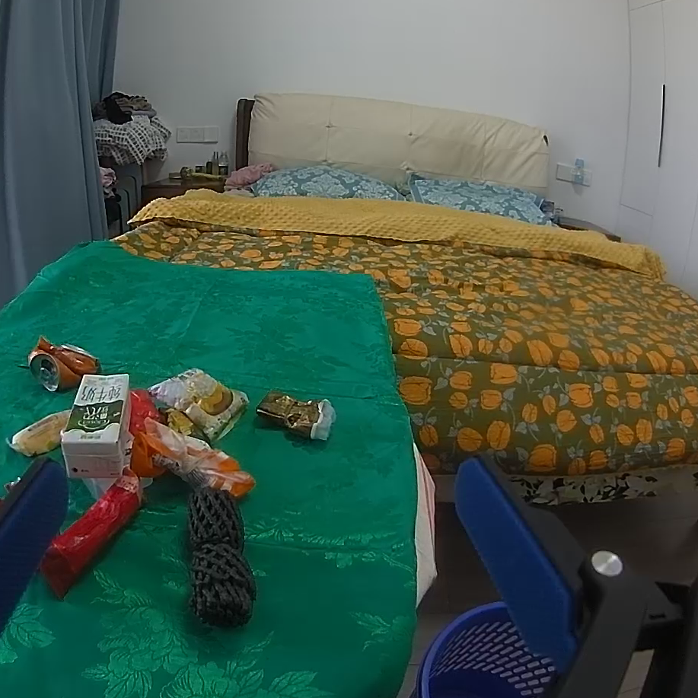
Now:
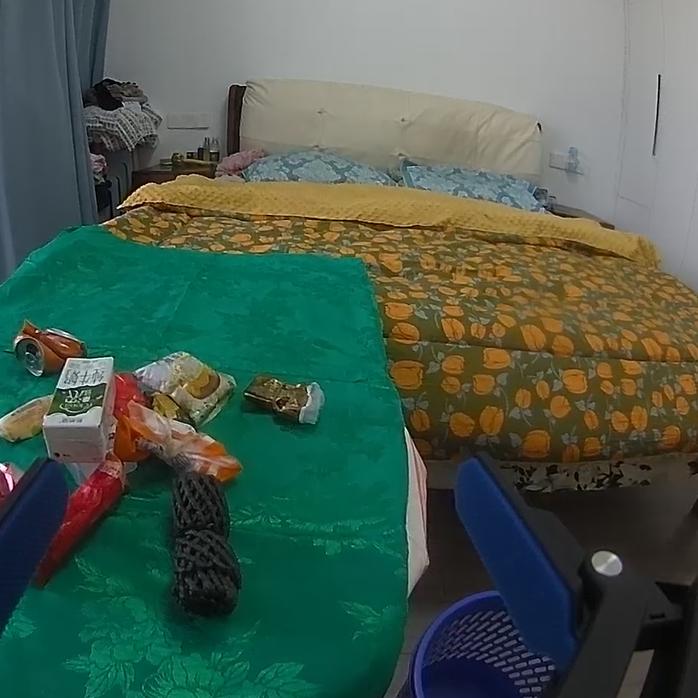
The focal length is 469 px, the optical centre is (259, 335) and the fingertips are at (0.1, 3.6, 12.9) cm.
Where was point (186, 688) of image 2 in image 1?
[203, 696]
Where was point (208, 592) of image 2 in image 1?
[224, 603]
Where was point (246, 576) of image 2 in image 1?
[260, 588]
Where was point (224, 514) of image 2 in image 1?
[239, 528]
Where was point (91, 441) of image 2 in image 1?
[109, 456]
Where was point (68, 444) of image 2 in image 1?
[87, 459]
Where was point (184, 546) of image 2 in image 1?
[201, 559]
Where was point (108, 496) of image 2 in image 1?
[125, 511]
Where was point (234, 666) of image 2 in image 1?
[248, 674]
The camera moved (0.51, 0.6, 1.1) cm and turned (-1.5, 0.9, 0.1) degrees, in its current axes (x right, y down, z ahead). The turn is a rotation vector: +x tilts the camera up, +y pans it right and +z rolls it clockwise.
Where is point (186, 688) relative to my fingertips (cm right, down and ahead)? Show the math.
In image 1: (203, 696)
Lens distortion: too large to triangulate
Estimated depth ≈ 21.8 cm
Right of the camera ≈ -4.3 cm
Down from the camera ≈ 21.1 cm
From the fingertips = (right, down, depth) - fingertips = (-4.3, 21.1, 21.8) - (0.1, 3.6, 12.9) = (-4.4, 17.5, 8.9) cm
Would closing now pinch that exact spot? no
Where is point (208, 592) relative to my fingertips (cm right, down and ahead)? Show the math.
In image 1: (224, 603)
Lens distortion: too large to triangulate
Estimated depth ≈ 24.4 cm
Right of the camera ≈ -3.0 cm
Down from the camera ≈ 15.1 cm
From the fingertips = (right, down, depth) - fingertips = (-3.0, 15.1, 24.4) - (0.1, 3.6, 12.9) = (-3.1, 11.5, 11.5) cm
Would closing now pinch that exact spot? no
